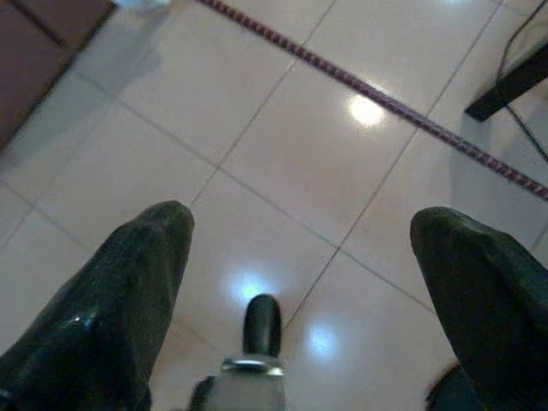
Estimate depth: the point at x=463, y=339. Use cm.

7.8 centimetres or so.

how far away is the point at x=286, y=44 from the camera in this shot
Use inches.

The camera is 29.4 inches from the point at x=286, y=44.

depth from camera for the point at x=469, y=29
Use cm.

About 71.5 centimetres from the camera.

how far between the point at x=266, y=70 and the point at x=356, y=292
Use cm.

Approximately 49.6 centimetres.

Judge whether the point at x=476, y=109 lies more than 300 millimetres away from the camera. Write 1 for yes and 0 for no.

1

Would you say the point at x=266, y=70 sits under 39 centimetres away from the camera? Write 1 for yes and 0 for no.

0

